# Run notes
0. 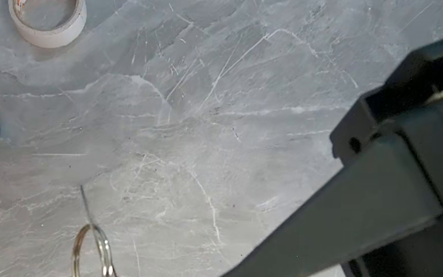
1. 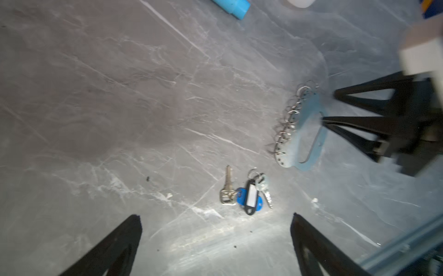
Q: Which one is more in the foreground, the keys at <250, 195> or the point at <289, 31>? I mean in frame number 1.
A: The keys at <250, 195>.
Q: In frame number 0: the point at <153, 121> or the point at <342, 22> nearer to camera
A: The point at <153, 121>.
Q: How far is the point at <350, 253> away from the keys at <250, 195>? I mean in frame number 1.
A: 22.9 centimetres.
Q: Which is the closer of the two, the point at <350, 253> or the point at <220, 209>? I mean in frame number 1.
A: The point at <220, 209>.
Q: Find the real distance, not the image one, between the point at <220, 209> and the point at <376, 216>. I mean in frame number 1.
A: 32.5 centimetres.
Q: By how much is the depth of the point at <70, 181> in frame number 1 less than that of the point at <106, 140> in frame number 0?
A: 25.5 centimetres.
